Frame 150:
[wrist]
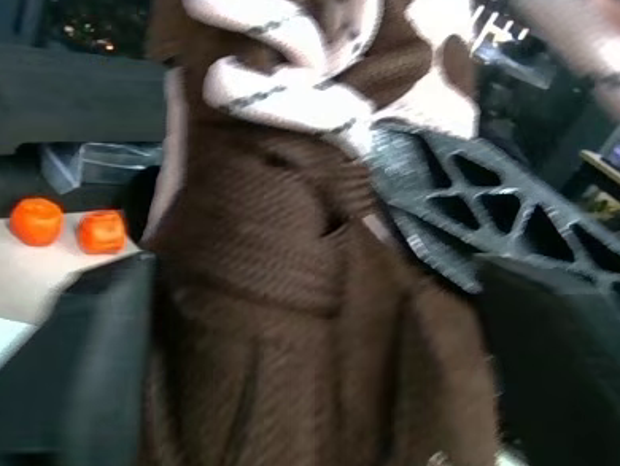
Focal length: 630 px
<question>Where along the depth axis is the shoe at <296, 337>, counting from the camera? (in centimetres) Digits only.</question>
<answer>9.9</answer>
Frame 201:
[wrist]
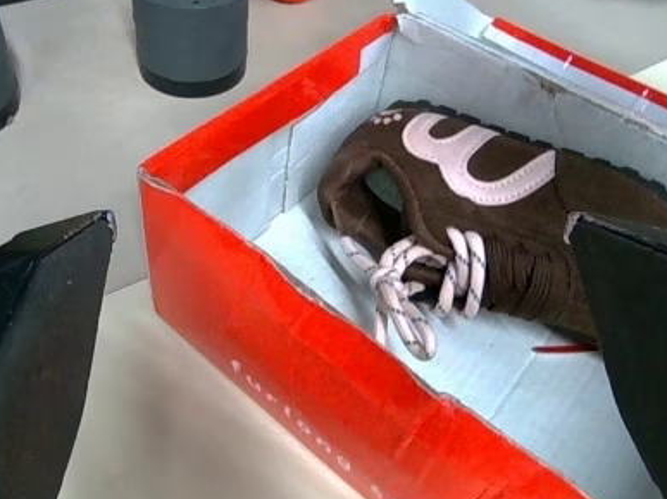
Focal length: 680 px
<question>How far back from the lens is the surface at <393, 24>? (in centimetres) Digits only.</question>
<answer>29.8</answer>
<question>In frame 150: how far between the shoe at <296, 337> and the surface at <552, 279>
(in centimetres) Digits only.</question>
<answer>3.9</answer>
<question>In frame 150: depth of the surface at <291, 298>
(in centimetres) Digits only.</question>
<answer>9.9</answer>
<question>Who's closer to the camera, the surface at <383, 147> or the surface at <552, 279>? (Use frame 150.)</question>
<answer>surface at <552, 279></answer>
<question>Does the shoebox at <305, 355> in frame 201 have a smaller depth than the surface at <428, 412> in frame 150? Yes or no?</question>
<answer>no</answer>
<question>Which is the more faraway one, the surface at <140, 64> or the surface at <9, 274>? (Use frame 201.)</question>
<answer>surface at <140, 64></answer>
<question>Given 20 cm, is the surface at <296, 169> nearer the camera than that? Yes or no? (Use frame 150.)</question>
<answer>yes</answer>
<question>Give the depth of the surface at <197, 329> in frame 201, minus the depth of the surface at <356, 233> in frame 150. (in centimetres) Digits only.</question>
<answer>15.5</answer>
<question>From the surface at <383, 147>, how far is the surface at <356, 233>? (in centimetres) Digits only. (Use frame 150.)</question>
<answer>1.8</answer>
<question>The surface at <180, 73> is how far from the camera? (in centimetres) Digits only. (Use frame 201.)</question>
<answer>36.2</answer>
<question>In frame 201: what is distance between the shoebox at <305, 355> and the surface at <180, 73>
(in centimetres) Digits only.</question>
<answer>21.0</answer>
